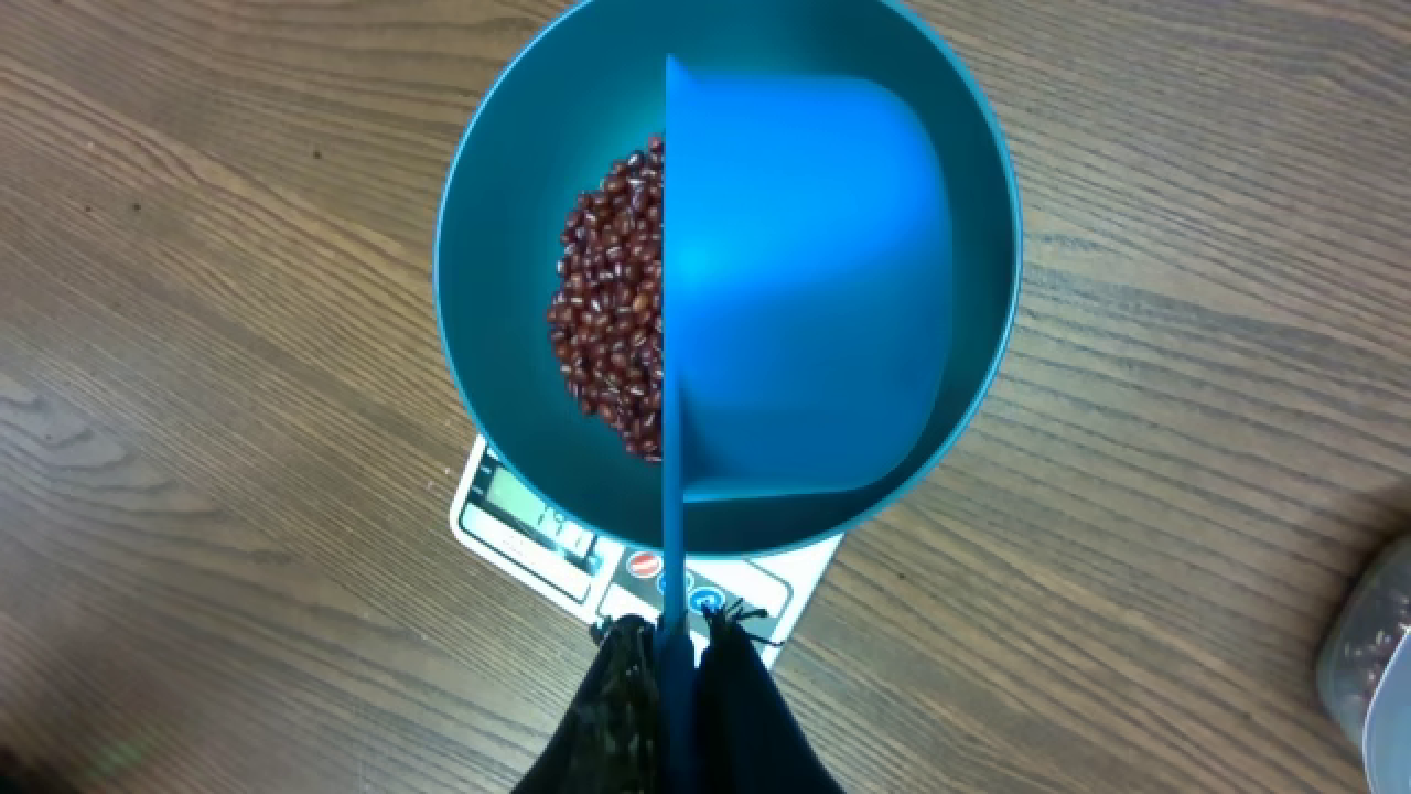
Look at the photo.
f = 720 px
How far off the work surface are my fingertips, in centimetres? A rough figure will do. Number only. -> 20
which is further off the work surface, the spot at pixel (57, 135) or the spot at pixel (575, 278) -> spot at pixel (575, 278)
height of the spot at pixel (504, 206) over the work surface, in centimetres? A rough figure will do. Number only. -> 8
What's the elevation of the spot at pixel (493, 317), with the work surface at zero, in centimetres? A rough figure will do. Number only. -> 8
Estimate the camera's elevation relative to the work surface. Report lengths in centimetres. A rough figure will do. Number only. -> 29
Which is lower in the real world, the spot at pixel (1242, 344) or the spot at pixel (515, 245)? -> spot at pixel (1242, 344)
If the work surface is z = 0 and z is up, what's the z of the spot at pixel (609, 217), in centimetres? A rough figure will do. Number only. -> 5
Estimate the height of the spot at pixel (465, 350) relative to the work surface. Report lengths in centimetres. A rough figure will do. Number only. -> 10
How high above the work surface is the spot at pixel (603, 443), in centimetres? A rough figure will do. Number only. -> 6
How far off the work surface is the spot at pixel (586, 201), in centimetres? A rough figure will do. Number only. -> 5
